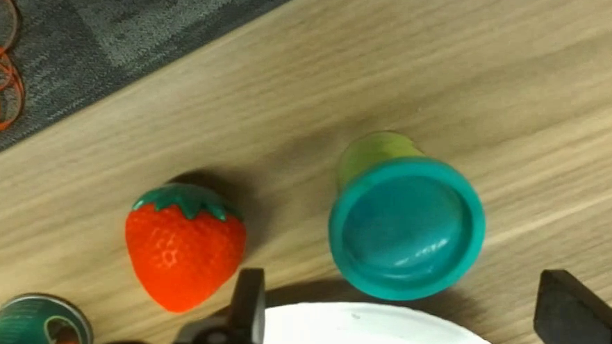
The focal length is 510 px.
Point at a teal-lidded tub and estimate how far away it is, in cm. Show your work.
Position in the image: (406, 227)
Opposite edges: (353, 286), (439, 162)
Size in pixels = sqrt((439 - 353)^2 + (286 - 162)^2) = 151 px
True size: about 5.1 cm
Distance = focal length * true size / size in pixels = 510 * 5.1 / 151 = 17.2 cm
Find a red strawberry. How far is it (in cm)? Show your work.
Position in the image: (183, 258)
Opposite edges: (139, 199), (221, 284)
Size in pixels = sqrt((221 - 139)^2 + (284 - 199)^2) = 118 px
True size: about 4.5 cm
Distance = focal length * true size / size in pixels = 510 * 4.5 / 118 = 19.4 cm
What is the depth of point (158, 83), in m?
0.197
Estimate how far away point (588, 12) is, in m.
0.189
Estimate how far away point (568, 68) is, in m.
0.198
